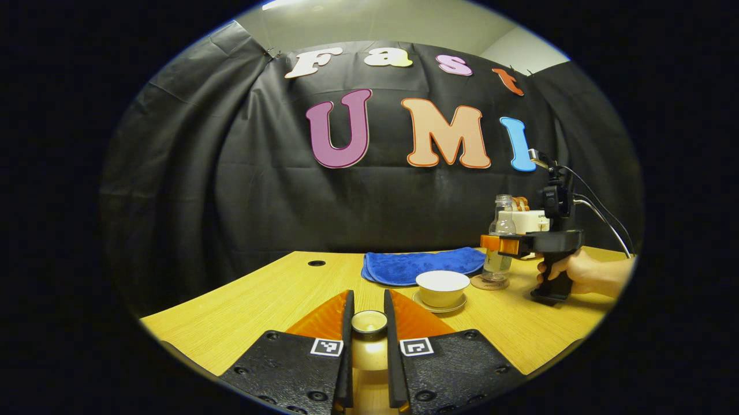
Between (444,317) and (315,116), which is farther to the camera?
(315,116)

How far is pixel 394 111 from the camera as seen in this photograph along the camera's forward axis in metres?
0.595

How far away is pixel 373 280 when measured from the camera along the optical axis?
375mm

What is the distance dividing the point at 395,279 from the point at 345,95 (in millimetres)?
659

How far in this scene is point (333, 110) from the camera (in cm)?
60.3

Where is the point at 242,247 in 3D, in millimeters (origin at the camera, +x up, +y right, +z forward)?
(-152, -474, 569)

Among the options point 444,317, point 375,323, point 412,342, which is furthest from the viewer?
point 444,317

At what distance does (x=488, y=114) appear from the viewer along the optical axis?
1.897 ft

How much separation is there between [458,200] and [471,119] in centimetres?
40.2

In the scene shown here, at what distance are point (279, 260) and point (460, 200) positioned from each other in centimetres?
65.0

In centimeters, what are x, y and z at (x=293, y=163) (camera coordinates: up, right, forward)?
(20.0, -27.4, 61.7)

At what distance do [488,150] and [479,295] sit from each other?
62.0 centimetres

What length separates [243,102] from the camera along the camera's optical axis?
20.68 inches

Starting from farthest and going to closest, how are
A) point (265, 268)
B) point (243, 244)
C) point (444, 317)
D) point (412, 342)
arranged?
point (243, 244), point (265, 268), point (444, 317), point (412, 342)

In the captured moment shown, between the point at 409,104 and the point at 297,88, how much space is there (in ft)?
1.658

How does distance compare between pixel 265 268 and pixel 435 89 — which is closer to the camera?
pixel 265 268

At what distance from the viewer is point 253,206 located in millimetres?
595

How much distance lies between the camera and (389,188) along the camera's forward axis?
0.608 m

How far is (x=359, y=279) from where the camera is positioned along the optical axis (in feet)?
1.297

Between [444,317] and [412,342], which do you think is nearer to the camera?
[412,342]

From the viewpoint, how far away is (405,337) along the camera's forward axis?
0.253 feet

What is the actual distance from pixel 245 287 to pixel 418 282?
1.114 feet

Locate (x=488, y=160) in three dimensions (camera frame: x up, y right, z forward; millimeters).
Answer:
(228, 468, 583)
